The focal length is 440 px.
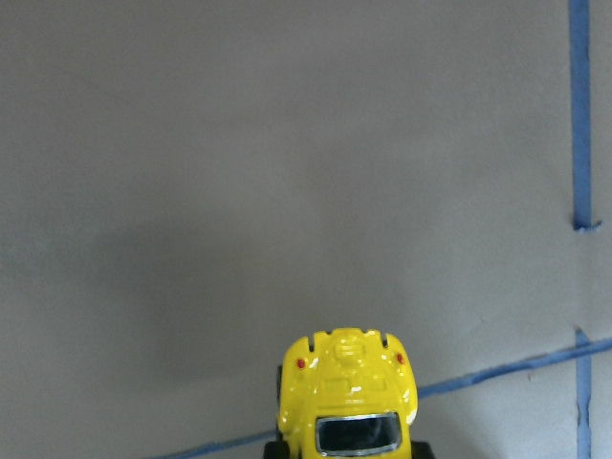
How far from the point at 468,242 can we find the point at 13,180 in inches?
9.66

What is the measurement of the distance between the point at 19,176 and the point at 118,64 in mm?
77

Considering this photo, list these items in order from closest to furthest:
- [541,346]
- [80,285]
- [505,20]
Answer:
[505,20]
[80,285]
[541,346]

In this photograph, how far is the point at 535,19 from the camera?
0.21 metres

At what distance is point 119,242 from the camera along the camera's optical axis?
0.24 metres

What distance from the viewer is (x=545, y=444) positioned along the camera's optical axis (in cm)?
32.3

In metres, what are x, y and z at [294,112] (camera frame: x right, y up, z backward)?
(-0.007, 0.058, -0.221)

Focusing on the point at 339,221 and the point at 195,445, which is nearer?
the point at 339,221

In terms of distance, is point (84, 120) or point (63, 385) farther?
point (63, 385)

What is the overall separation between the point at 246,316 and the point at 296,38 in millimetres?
155

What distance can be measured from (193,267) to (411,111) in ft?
0.47

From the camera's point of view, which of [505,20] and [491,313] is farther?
[491,313]

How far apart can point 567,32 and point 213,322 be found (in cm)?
24.4

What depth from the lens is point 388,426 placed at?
13.2 cm

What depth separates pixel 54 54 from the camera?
20.2 cm

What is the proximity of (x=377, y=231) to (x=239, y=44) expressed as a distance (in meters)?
0.12

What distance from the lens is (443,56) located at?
8.56 inches

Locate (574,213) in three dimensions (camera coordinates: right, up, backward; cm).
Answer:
(15.5, 0.8, -25.6)

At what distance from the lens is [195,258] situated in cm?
24.6

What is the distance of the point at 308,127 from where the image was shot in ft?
0.74

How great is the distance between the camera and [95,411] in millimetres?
279

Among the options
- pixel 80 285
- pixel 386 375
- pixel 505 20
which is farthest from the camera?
pixel 80 285

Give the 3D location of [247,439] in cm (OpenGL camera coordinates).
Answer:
(-4.0, -14.3, -29.8)
